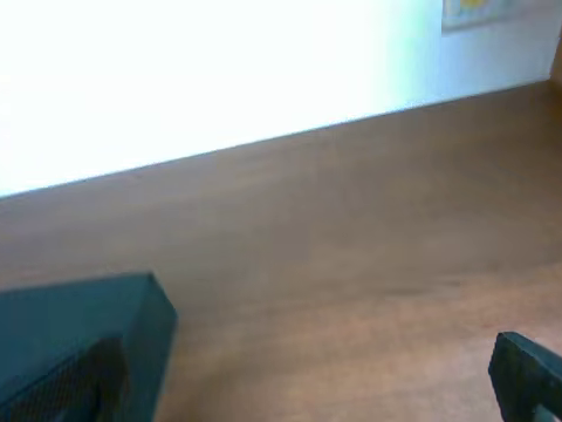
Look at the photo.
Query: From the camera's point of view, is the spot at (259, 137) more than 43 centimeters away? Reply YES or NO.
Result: YES.
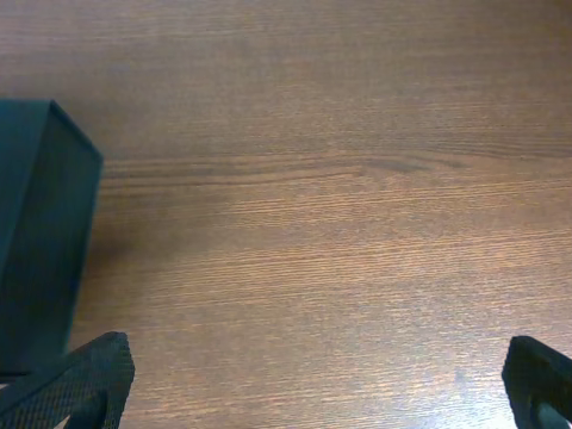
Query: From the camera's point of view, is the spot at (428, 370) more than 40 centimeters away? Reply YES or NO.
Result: NO.
